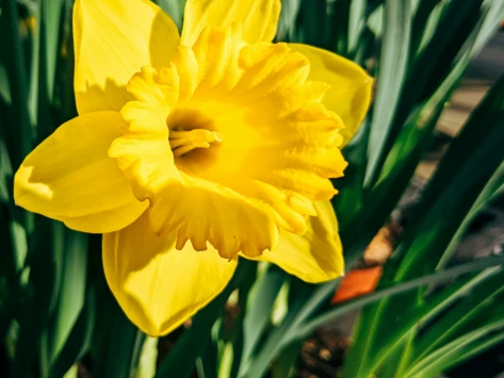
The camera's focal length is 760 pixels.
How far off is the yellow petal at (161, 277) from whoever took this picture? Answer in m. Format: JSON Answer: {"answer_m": 0.169}
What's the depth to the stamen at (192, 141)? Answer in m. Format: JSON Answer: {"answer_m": 0.187}
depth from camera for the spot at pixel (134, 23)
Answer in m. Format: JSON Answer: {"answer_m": 0.172}
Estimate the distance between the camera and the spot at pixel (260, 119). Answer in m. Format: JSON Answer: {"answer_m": 0.189}
